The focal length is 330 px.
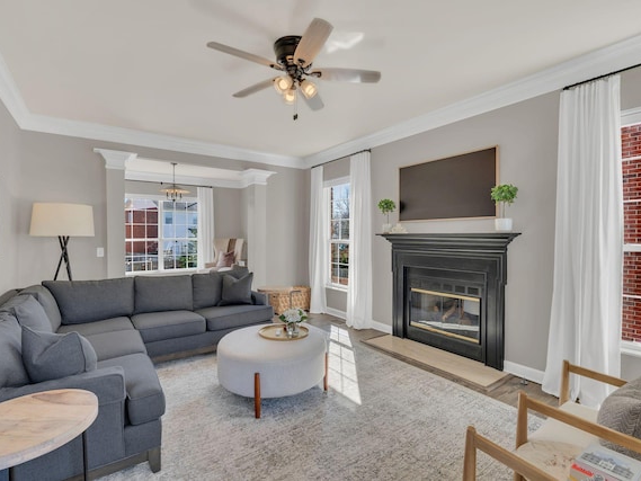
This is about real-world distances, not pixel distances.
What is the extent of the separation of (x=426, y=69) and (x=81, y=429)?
321 cm

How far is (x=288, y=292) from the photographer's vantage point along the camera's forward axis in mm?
5444

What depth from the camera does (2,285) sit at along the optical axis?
3209 mm

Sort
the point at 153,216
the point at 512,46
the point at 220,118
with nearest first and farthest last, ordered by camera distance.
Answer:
the point at 512,46 < the point at 220,118 < the point at 153,216

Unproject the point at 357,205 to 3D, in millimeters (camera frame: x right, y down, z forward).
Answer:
(542, -510, 4868)

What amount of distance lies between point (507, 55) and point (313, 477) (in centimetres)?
325

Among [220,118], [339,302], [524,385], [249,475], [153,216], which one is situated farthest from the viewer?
[153,216]

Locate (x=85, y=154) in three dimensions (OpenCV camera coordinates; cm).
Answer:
(-298, -108, 421)

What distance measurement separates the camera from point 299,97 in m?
3.38

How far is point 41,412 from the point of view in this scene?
4.48 feet

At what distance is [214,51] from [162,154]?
2.63 metres

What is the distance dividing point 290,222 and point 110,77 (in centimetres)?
354

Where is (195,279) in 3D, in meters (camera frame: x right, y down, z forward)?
(-1.57, 0.50, 4.18)

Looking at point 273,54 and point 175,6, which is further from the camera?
point 273,54

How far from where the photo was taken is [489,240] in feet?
10.8

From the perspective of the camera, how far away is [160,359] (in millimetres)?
3473

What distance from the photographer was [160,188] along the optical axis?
23.8ft

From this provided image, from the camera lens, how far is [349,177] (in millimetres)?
5130

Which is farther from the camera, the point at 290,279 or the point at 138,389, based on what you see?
the point at 290,279

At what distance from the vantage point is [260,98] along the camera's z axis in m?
3.40

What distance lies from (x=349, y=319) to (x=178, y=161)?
11.2 feet

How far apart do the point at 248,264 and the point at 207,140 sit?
6.71ft

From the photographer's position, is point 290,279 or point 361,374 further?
point 290,279
